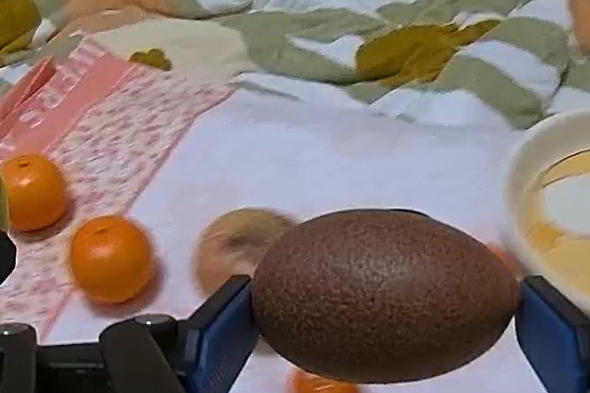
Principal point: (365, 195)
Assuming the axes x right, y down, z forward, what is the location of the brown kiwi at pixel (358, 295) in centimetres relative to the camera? (-0.5, 3.2, 12.5)
